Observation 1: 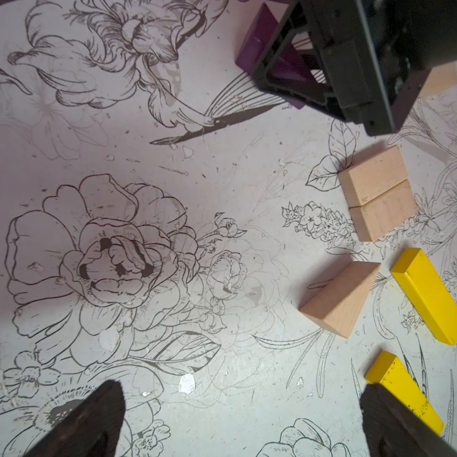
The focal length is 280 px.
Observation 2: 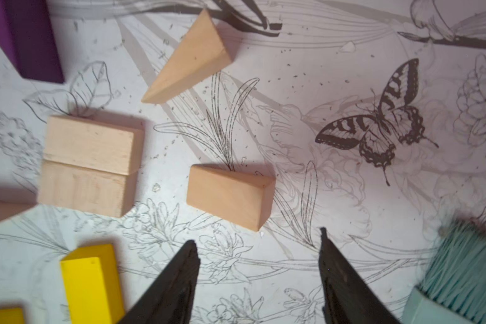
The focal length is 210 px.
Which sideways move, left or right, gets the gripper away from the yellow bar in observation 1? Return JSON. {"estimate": "left"}
